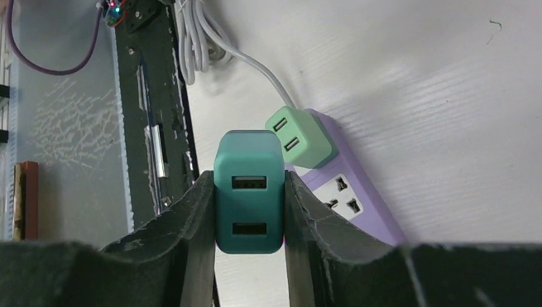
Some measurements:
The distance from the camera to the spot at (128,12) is 20.2 inches.
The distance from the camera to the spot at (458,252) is 1.4 inches.
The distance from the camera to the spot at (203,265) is 3.4 inches.
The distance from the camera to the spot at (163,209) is 16.8 inches.
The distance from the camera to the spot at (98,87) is 21.5 inches.
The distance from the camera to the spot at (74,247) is 1.3 inches.
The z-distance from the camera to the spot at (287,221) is 4.6 inches.
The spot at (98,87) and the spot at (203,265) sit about 21.3 inches from each other.
